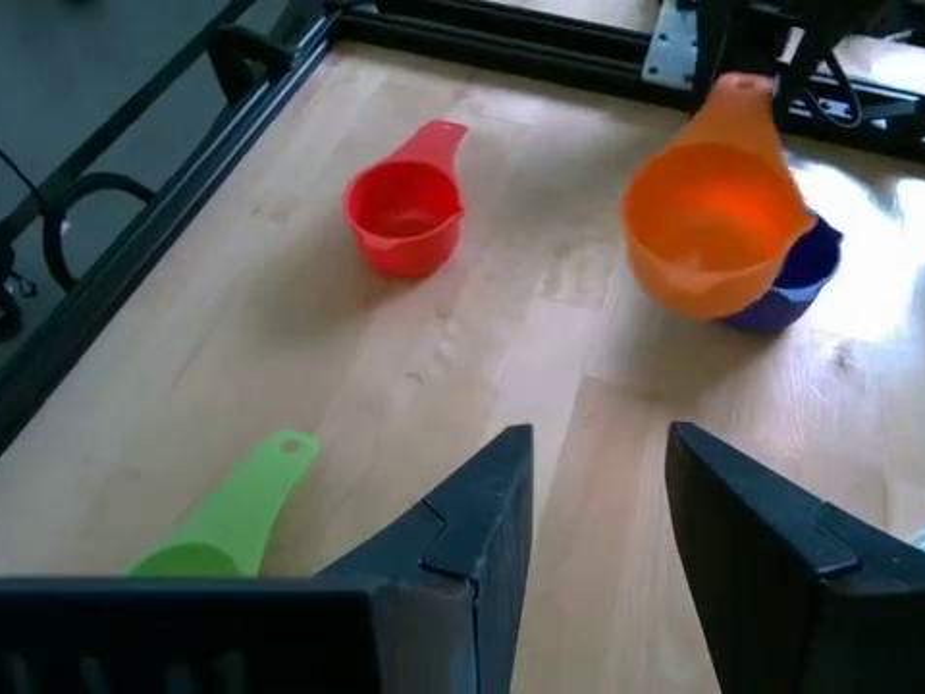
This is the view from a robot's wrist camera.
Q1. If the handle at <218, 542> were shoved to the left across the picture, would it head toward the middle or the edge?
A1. the edge

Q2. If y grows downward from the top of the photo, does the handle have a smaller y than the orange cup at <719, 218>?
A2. no

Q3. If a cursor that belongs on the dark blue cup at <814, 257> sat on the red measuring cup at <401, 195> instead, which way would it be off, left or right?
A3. left

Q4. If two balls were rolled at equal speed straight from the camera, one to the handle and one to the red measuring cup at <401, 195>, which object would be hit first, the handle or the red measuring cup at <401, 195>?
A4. the handle

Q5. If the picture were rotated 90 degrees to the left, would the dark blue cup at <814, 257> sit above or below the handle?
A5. above

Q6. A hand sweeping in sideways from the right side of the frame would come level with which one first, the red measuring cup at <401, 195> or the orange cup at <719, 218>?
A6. the orange cup

